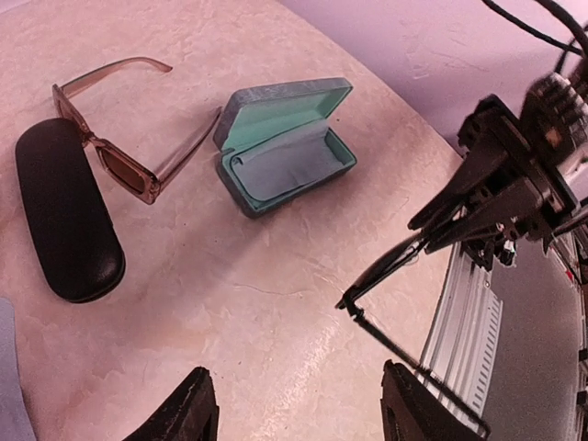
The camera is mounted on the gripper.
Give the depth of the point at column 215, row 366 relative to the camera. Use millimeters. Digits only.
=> 221
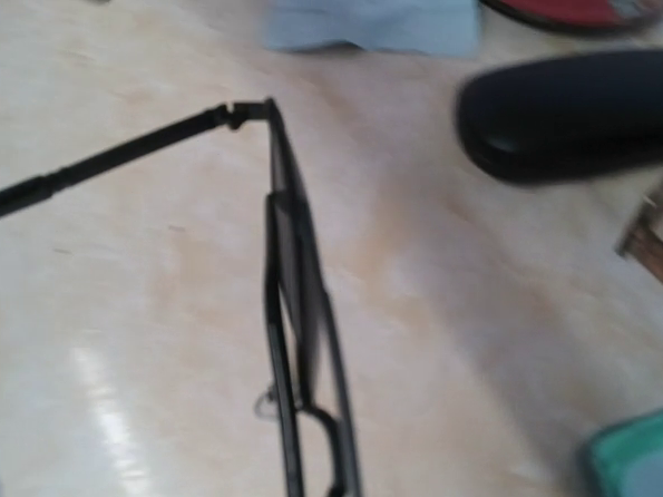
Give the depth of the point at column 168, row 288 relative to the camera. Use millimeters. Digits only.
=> 261
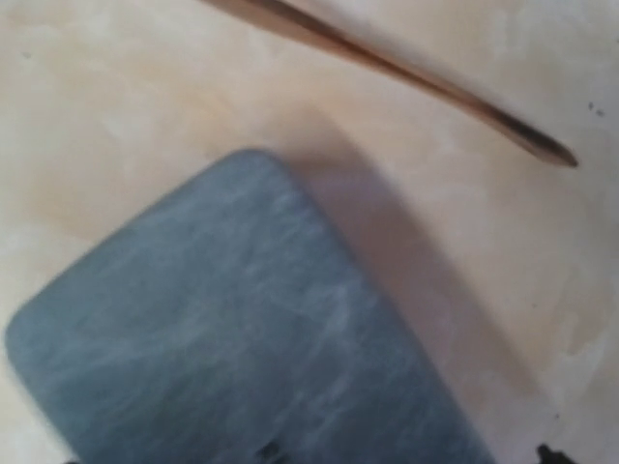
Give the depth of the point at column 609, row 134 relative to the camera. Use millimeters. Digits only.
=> 129
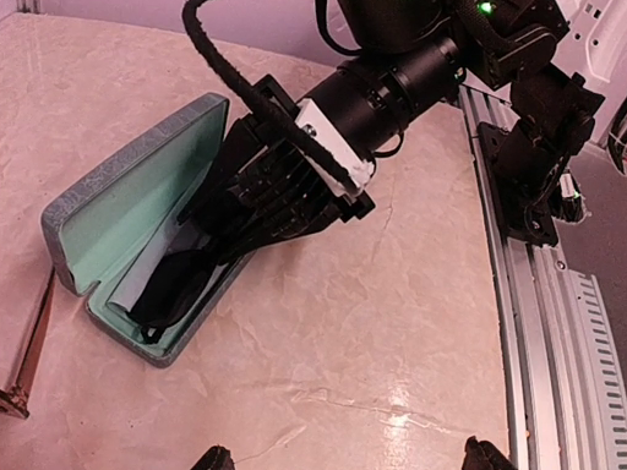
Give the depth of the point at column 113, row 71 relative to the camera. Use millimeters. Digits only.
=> 437
